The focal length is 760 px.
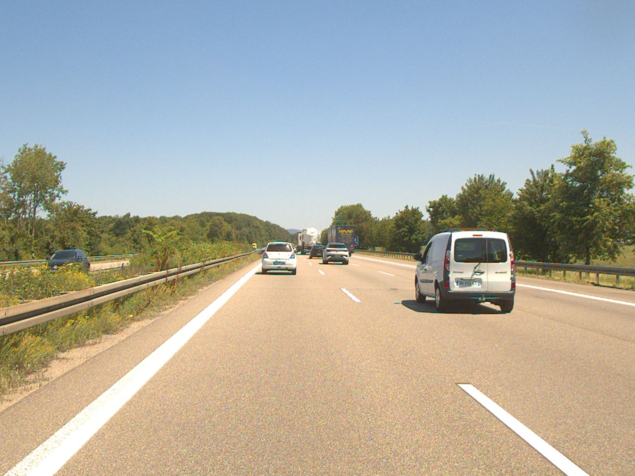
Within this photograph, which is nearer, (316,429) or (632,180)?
(316,429)

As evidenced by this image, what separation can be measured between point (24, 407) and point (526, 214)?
1917 inches

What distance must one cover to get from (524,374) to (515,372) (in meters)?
0.11

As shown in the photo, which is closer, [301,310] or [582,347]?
[582,347]

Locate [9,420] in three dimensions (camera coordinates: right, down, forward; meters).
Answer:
(-2.62, 1.48, 6.45)

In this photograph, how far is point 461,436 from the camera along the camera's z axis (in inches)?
242

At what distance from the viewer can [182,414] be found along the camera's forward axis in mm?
6822

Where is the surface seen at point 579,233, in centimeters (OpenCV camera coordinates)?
(1496, -26, 4379)

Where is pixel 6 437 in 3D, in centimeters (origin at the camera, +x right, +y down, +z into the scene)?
(-243, 149, 593)

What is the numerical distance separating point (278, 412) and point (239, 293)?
1643 centimetres

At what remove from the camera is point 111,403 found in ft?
24.7

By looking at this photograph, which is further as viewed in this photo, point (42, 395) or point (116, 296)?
point (116, 296)

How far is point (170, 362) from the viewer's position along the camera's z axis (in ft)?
32.2

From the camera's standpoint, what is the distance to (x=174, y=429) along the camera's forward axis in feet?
20.4

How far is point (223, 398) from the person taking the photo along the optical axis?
297 inches

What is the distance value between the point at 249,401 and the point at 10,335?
317cm

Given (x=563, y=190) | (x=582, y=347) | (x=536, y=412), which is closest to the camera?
(x=536, y=412)

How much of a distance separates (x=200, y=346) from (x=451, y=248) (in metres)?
7.58

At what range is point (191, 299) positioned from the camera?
20641mm

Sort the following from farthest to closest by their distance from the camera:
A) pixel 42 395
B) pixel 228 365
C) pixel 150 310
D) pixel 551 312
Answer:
1. pixel 551 312
2. pixel 150 310
3. pixel 228 365
4. pixel 42 395

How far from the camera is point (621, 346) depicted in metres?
11.9

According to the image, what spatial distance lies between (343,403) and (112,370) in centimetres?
310

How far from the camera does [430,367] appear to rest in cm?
957
